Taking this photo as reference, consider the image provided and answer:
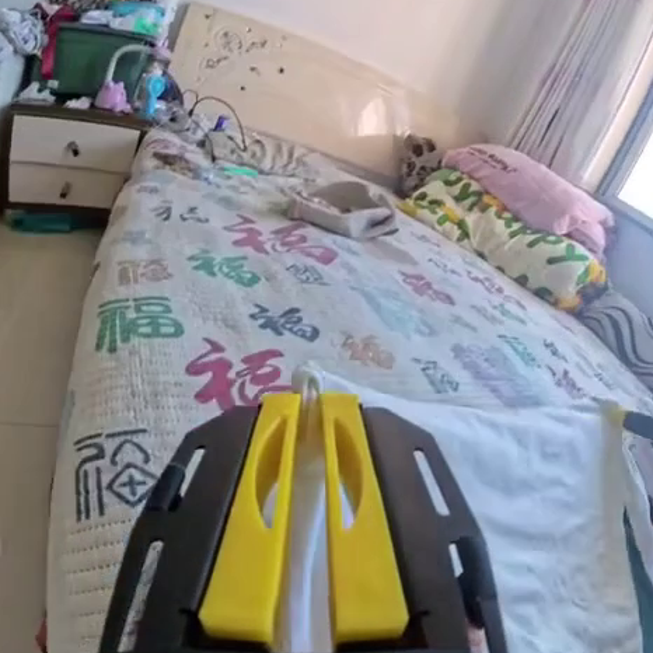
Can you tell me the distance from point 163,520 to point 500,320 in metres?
0.857

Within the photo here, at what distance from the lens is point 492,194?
65.80 inches

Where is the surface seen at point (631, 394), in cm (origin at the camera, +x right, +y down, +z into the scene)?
(86.9, 16.1, 90.9)

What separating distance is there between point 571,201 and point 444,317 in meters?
1.268

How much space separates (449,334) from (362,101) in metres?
1.831

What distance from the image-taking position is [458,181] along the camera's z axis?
178.1cm

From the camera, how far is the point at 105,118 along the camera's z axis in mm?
1207

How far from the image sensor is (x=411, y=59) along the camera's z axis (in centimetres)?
194.5

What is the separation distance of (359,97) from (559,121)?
1.114 meters

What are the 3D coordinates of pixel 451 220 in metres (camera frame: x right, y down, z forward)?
(0.522, -0.450, 1.583)

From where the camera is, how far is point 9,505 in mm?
503

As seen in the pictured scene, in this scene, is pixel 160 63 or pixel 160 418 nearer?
pixel 160 418

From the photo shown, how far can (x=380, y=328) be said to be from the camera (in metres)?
0.539

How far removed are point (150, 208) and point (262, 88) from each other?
1.449 meters

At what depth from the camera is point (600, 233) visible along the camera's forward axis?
149.8 centimetres

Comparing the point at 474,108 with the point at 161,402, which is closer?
the point at 161,402

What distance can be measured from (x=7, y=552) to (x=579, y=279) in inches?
71.38

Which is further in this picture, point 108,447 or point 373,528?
point 108,447

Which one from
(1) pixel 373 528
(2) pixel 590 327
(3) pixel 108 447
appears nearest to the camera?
(1) pixel 373 528

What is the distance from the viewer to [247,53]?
5.389ft

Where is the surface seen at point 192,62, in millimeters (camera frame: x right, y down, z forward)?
(-597, -1250, 1558)

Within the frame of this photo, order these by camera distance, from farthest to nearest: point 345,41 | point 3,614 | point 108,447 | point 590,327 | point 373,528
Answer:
1. point 345,41
2. point 590,327
3. point 3,614
4. point 108,447
5. point 373,528

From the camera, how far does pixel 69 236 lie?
52.02 inches
